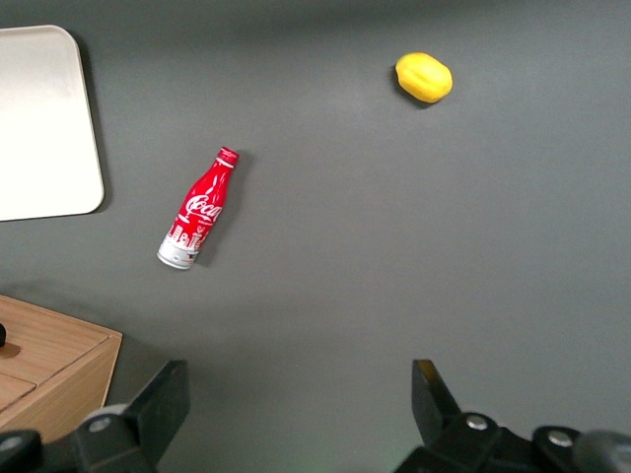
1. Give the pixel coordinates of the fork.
no fork in view
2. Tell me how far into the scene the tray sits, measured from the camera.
55.7 centimetres
